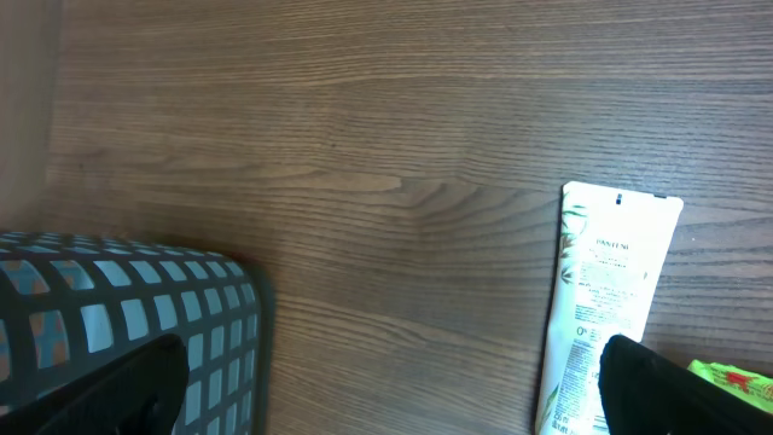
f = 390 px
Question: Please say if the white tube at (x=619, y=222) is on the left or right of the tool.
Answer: Right

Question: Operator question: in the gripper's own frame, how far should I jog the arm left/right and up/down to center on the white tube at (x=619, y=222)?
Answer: Right 16.5 centimeters, then down 5.3 centimeters

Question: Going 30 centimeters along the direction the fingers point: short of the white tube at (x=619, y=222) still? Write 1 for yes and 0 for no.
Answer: 0

